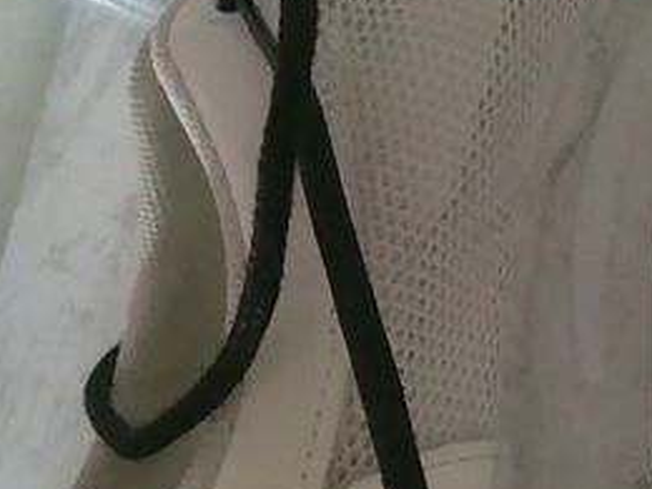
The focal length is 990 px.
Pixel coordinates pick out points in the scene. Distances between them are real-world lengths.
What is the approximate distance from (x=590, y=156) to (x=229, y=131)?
0.057m

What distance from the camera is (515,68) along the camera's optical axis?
0.140 meters

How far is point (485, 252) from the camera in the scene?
0.136 metres

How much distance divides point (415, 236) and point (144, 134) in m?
0.047

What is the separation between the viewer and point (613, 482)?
5.40 inches

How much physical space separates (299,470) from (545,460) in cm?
3.8

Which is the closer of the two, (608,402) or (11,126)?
(608,402)

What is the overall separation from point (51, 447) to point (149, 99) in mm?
353

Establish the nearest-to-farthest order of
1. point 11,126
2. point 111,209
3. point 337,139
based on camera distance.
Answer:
point 337,139 < point 111,209 < point 11,126

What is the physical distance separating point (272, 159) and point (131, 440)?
47 mm

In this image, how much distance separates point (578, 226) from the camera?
0.484ft

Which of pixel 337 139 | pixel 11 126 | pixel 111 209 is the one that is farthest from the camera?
pixel 11 126

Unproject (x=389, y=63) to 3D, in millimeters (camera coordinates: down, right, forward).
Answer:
(-23, 9, 131)

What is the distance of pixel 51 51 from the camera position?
2.909ft

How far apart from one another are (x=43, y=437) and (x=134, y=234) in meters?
0.113

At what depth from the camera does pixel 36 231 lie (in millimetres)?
655

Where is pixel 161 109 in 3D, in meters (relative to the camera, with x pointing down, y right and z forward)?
(-0.019, -0.023, 0.147)

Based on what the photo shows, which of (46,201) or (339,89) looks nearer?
(339,89)

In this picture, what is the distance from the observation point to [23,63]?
873 mm

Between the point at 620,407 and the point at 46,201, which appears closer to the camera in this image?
the point at 620,407

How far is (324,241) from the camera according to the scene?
10.1 centimetres

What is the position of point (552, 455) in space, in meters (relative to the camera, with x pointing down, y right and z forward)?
(0.029, 0.032, 0.134)

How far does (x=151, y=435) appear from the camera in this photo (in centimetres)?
12.2
